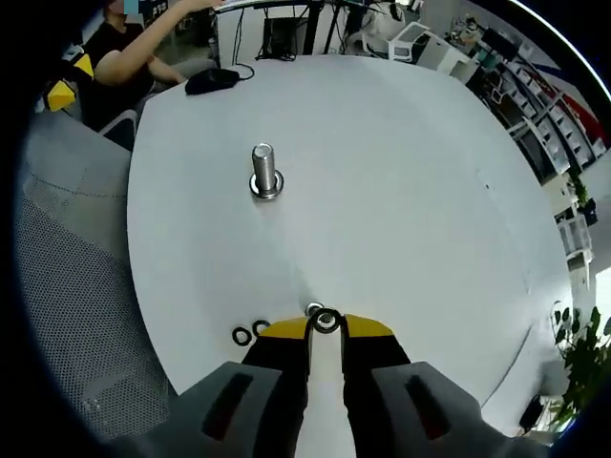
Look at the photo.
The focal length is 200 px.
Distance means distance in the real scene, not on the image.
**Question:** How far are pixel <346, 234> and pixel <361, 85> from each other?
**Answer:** About 13.2 in, straight-line.

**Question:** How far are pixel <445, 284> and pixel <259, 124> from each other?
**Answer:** About 13.3 in, straight-line.

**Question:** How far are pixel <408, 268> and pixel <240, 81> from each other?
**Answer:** About 17.0 in, straight-line.

